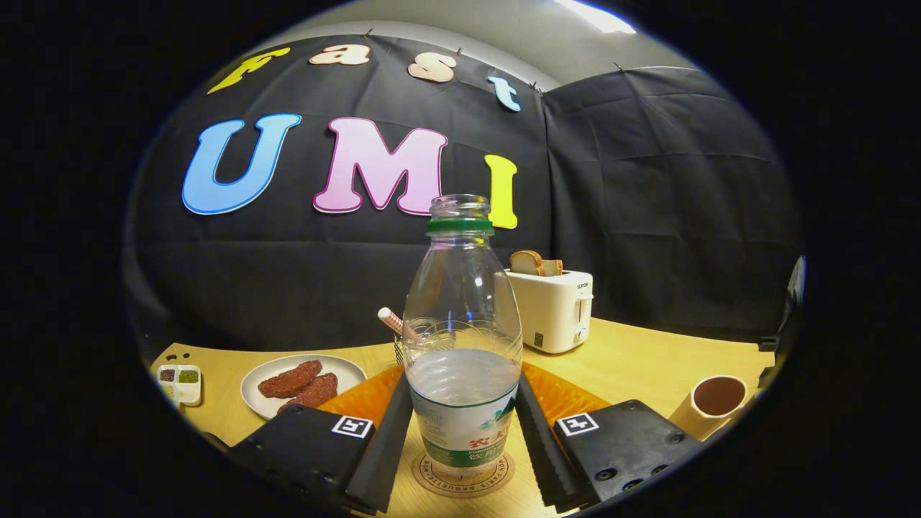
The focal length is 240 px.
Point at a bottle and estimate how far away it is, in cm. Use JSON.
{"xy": [462, 321], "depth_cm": 9.5}
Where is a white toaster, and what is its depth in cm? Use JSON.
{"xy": [555, 297], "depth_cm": 37.9}
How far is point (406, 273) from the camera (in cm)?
55.2
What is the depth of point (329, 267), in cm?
43.9
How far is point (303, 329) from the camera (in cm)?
40.1
